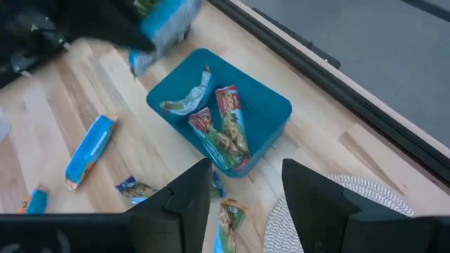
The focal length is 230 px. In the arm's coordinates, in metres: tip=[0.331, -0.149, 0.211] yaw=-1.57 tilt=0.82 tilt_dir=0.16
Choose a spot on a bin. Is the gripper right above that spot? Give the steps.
Bin: at (271, 105)
Where the gripper would land: (261, 213)
Gap right in the image ≈ 0.024 m
Gap up in the image ≈ 0.143 m
Image right, in the arm's axes = (cos(yaw), sin(yaw)) = (cos(-1.57), sin(-1.57)) = (0.001, -1.000)
Image up, in the arm's axes = (-sin(yaw), cos(yaw)) = (1.000, 0.001)
Move = gap right · image right + gap up · image up = 0.024 · (0.001, -1.000) + 0.143 · (1.000, 0.001) = (0.143, -0.024) m
Goal = tip + move = (0.331, -0.149) + (0.143, -0.024) = (0.474, -0.173) m
Distance to move = √(0.143² + (-0.024)²) = 0.145 m
Lined up (within 0.02 m)? 0.145 ≥ 0.02, so no
